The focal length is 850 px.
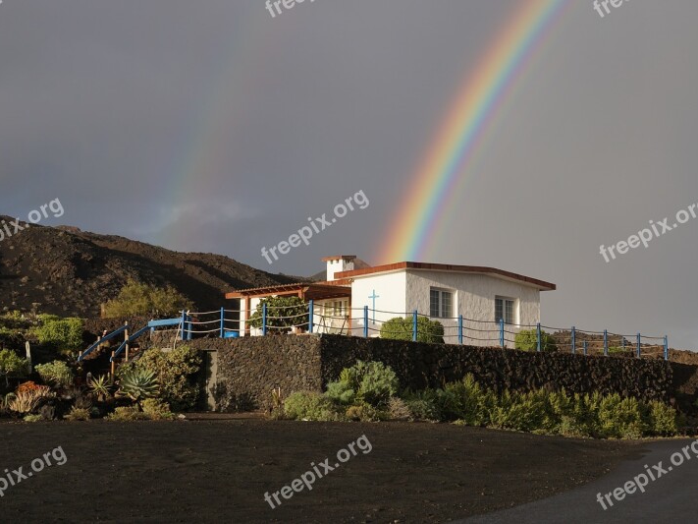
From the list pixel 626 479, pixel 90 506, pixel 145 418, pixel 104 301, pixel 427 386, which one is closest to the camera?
pixel 90 506

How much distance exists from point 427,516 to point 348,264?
27.2 m

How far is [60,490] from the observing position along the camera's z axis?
36.3 ft

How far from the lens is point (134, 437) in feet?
50.5

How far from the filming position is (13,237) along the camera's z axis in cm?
7138

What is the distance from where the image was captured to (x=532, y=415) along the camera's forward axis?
26897 millimetres

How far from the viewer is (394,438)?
58.5 feet

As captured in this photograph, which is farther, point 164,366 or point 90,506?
point 164,366

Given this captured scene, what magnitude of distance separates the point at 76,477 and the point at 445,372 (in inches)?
641

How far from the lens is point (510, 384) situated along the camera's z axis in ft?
93.2

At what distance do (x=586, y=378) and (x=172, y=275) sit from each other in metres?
51.3

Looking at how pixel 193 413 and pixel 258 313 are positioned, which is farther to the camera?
pixel 258 313

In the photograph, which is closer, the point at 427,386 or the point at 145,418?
the point at 145,418

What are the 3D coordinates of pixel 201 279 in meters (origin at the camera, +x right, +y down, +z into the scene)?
(-13.65, 1.64, 78.41)

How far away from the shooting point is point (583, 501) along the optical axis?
1205cm

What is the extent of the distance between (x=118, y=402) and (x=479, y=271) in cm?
1458

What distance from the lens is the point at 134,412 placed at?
22308mm

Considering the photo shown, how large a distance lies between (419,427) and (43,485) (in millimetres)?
10988

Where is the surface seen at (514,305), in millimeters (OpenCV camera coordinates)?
(6707, 1748, 34293)

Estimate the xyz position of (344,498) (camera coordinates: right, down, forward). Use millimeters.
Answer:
(-69, 3300, 11812)

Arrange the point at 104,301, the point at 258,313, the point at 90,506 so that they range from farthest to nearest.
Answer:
1. the point at 104,301
2. the point at 258,313
3. the point at 90,506

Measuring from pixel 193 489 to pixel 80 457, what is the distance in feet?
8.44

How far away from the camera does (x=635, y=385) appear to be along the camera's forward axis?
110 feet
